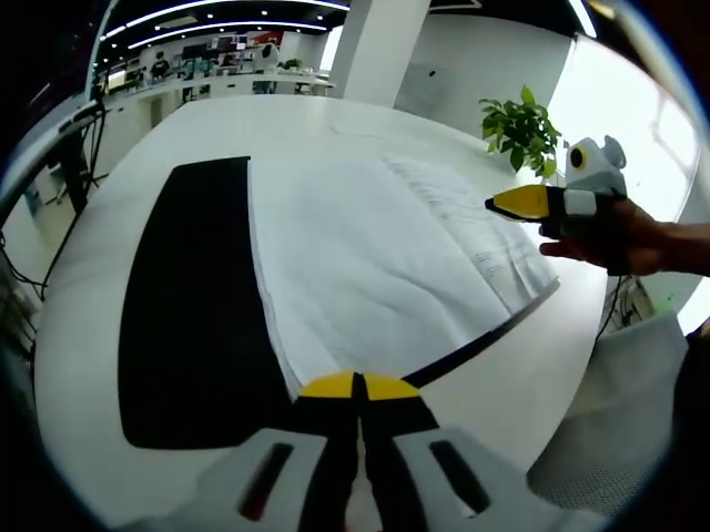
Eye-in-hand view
Judging by depth only, is the surface at [463, 303] nearer to the viewer than the surface at [334, 346]? Nope.
Is the surface at [324, 293] in front of the surface at [421, 123], as seen from the camera? Yep.
If I'm looking through this camera, how far away is the surface at [387, 370] (cm)? Leave out the unit. 12.7
